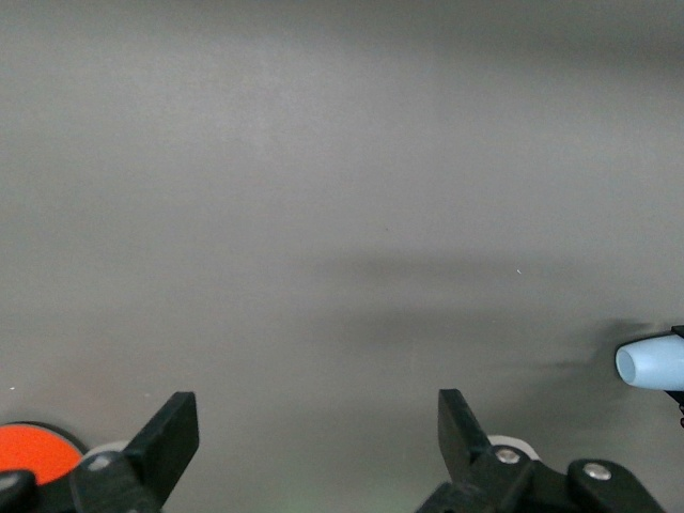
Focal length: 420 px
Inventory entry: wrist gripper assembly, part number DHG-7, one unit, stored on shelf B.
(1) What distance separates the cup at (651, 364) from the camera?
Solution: Approximately 0.550 meters
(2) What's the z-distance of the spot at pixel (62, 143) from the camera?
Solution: Approximately 0.501 meters
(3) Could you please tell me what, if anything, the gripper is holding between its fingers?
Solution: The gripper has nothing between its open fingers.
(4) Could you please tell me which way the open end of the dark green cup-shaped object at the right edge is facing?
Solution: It's light blue, and it faces left.
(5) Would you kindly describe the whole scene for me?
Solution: A mostly bare grey surface fills the view, with two black gripper fingers reaching in from the bottom. A bright orange, rounded object with a dark rim is partly visible at the lower left, and a light blue, cup-shaped object lies at the right edge next to some black parts.
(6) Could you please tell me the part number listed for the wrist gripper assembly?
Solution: The part number listed is DHG-7.
